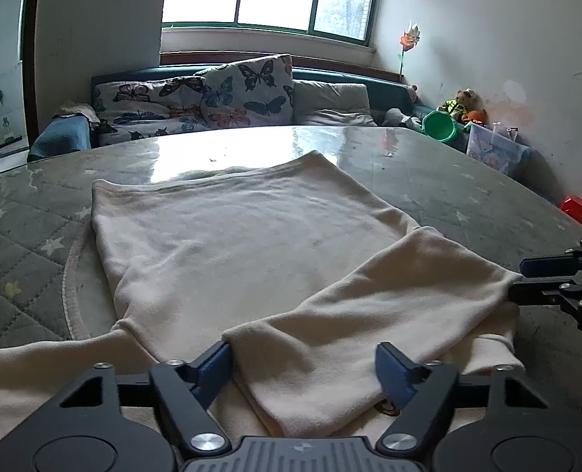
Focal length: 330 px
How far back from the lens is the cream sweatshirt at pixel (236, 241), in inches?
10.6 in

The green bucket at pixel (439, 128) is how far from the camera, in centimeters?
209.9 cm

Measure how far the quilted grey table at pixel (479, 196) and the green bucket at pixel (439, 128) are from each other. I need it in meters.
1.959 m

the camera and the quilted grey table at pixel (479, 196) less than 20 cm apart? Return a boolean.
False

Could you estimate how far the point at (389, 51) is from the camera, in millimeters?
2716 mm

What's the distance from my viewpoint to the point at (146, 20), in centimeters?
147.0 cm

